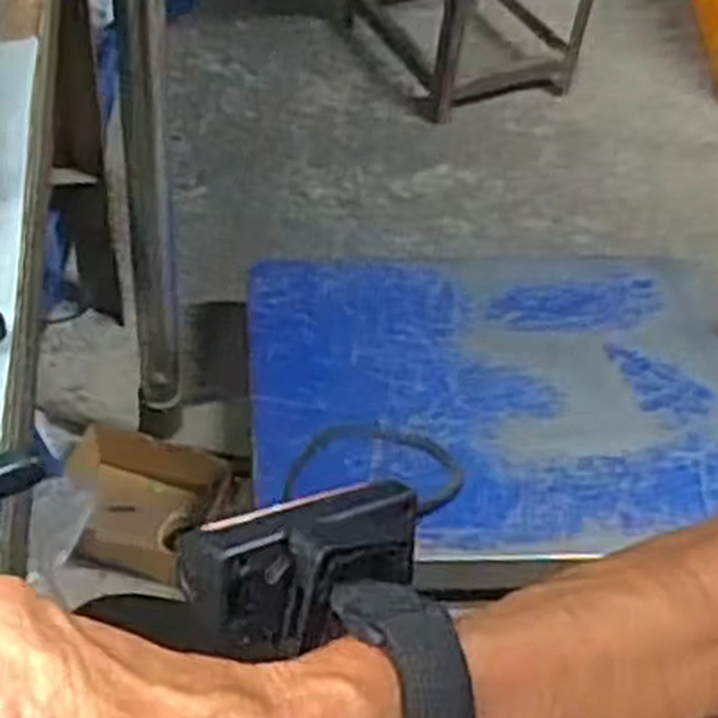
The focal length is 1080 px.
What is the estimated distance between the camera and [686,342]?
1.189 m

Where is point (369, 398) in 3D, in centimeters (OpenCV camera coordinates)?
(0.8, 4.0, 109.3)

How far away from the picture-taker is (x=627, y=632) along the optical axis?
31.2cm

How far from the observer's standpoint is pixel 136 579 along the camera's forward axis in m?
1.059

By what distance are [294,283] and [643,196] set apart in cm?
61.0

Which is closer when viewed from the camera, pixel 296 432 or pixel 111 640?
pixel 111 640

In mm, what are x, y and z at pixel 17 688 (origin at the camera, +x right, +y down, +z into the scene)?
(-71, 68, 216)

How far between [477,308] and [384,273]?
109 mm

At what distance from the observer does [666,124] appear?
5.457 ft

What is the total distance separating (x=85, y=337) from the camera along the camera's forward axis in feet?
4.162

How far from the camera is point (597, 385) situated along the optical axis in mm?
1136

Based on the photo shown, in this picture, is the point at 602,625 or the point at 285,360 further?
the point at 285,360

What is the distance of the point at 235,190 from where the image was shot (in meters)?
1.502

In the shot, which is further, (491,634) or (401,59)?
(401,59)

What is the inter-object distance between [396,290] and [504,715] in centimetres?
93.1

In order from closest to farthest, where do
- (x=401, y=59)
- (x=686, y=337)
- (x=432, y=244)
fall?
(x=686, y=337) → (x=432, y=244) → (x=401, y=59)

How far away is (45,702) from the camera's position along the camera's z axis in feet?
0.699

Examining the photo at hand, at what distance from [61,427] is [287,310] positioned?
11.05 inches

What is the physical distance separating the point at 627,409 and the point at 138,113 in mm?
569

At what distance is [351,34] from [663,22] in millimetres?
533

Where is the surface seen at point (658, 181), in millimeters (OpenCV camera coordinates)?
(414, -249, 1579)

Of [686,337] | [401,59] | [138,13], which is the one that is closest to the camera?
[138,13]

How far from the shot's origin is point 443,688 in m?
0.266
